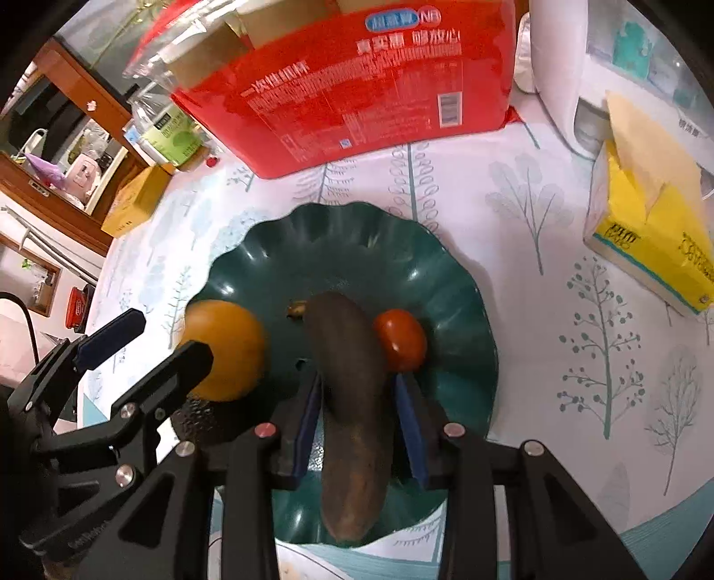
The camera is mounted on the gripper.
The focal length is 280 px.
**How far would I have to move to get from the brown overripe banana located at (353,393) to the red tomato located at (400,339) in a straight line in cm?**
The distance from the brown overripe banana located at (353,393) to the red tomato located at (400,339) is 4.7 cm.

**Which is further off, the yellow-orange fruit located at (228,348) or the spot at pixel (334,95)?**
Depth comparison of the yellow-orange fruit located at (228,348) and the spot at pixel (334,95): the farther is the spot at pixel (334,95).

**From where the camera sits, does the dark green scalloped plate located at (339,232) lie nearer than the red tomato located at (400,339)?**
No

**distance from camera to the brown overripe banana located at (353,393) in cm?**
The distance between the camera and the brown overripe banana located at (353,393) comes out to 10.9 cm.

**Give me the direct distance from the dark green scalloped plate located at (339,232) to the yellow-orange fruit located at (228,348). (Unit: cm)**
Going straight from the dark green scalloped plate located at (339,232) to the yellow-orange fruit located at (228,348) covers 11.3 cm.

**Could you estimate how far the spot at pixel (311,494) is from the camera in cm?**
The range from the camera to the spot at pixel (311,494) is 15.2 cm.

